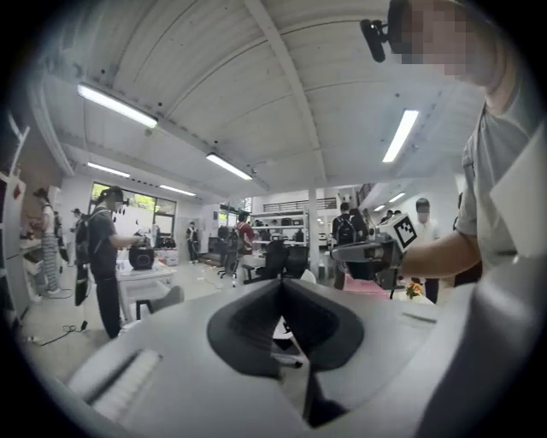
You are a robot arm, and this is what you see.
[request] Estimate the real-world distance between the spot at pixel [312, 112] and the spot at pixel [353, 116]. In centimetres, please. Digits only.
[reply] 65
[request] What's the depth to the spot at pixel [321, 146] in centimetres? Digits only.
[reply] 228
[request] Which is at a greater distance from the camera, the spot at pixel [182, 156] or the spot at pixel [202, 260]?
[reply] spot at pixel [202, 260]
